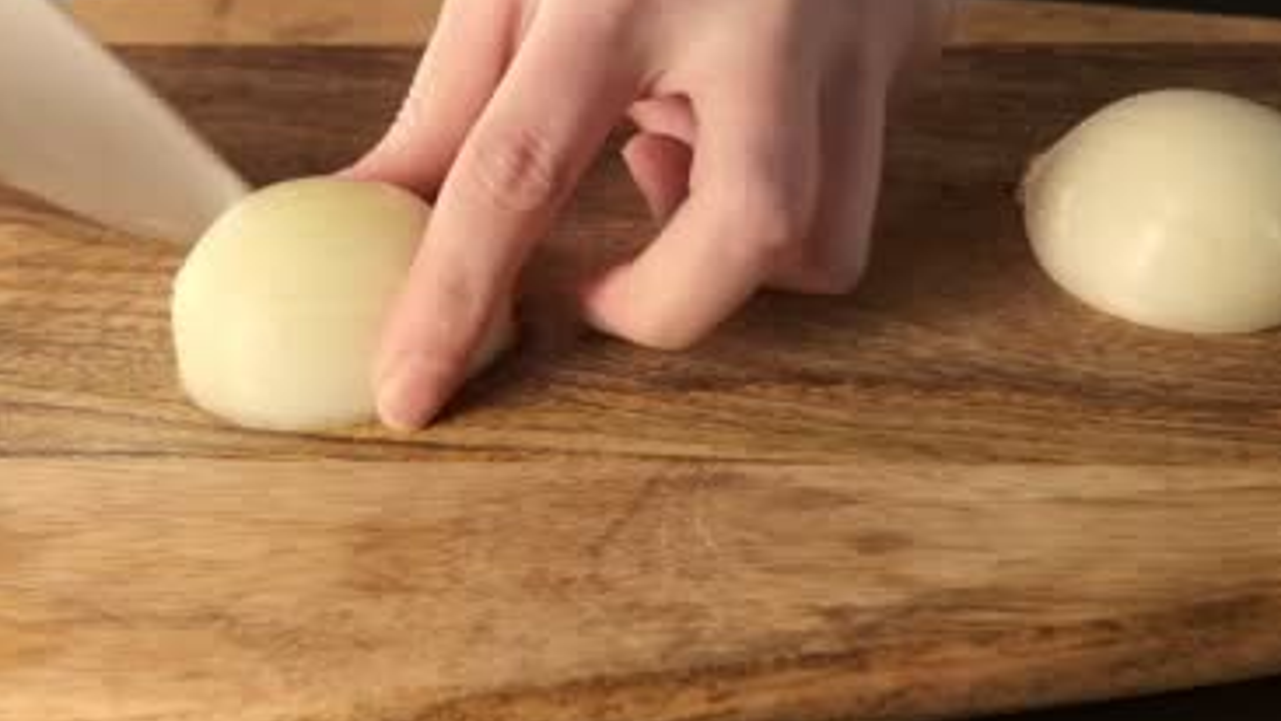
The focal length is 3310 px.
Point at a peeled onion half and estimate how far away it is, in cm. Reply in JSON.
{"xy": [299, 302], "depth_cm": 62.2}
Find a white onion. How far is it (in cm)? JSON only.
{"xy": [1191, 215], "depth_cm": 64.0}
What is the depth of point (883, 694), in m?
0.573
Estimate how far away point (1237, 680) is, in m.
0.591
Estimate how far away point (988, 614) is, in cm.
57.7
